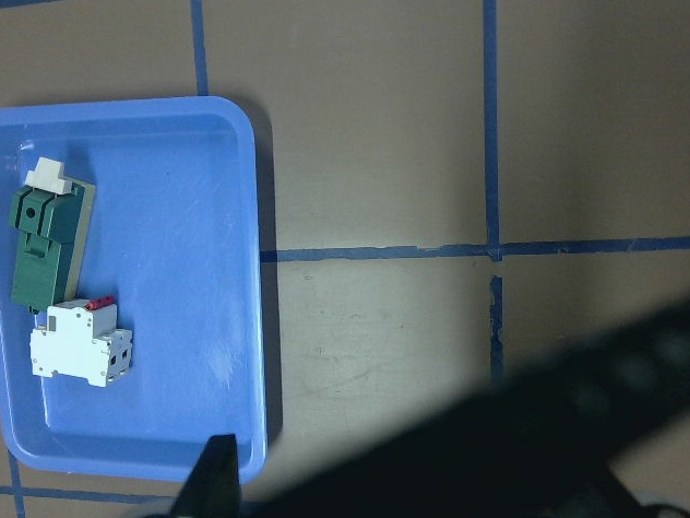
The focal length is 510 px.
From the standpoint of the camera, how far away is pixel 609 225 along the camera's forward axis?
397mm

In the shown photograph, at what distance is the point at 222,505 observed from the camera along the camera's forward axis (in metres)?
0.129

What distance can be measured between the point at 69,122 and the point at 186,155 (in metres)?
0.100

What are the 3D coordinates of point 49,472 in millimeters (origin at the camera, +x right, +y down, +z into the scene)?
(-300, 217, 514)

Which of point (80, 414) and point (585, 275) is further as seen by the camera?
point (80, 414)

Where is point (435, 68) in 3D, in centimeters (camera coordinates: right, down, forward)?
(7.1, -15.1, 40.2)

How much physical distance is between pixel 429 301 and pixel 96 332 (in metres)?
0.292

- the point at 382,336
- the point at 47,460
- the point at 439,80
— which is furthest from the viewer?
the point at 47,460

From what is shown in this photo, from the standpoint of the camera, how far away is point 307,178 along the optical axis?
1.412 feet

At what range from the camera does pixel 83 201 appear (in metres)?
0.451

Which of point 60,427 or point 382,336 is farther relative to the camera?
point 60,427

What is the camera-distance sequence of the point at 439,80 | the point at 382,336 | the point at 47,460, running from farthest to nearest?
the point at 47,460, the point at 382,336, the point at 439,80

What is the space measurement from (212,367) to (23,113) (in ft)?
0.898

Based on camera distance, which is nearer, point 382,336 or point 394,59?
point 394,59

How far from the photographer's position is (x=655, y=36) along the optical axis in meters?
0.374

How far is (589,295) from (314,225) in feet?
0.758

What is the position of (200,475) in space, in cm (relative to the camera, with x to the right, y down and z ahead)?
(-3.5, 5.2, 12.2)

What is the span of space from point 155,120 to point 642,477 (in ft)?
1.648

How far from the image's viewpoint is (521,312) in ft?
1.366

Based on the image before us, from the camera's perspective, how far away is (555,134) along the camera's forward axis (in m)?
0.394

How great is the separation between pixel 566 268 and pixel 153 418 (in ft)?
1.298

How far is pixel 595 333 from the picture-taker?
1.342 feet

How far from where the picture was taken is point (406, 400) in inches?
17.41
